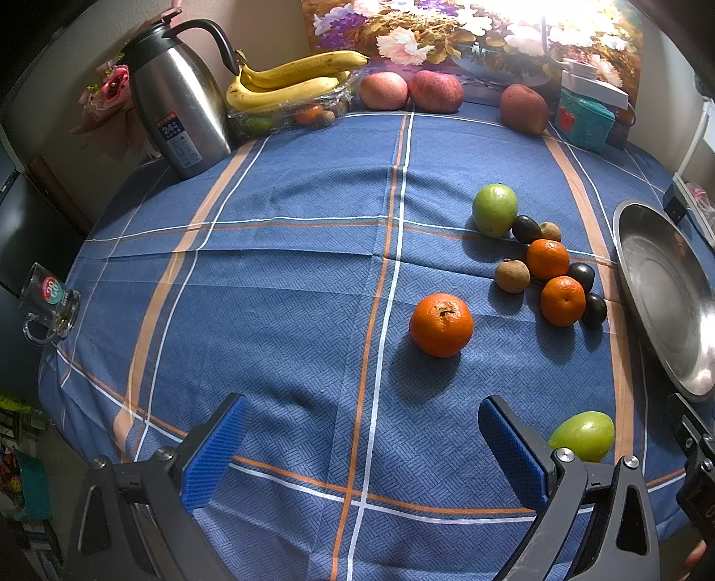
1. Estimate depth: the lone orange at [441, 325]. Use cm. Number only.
15.5
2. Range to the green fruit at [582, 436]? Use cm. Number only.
11.3
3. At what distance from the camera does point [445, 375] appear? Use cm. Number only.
17.1
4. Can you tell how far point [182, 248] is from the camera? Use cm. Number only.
25.6
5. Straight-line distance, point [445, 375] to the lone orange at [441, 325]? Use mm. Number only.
38
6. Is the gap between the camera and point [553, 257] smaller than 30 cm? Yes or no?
yes
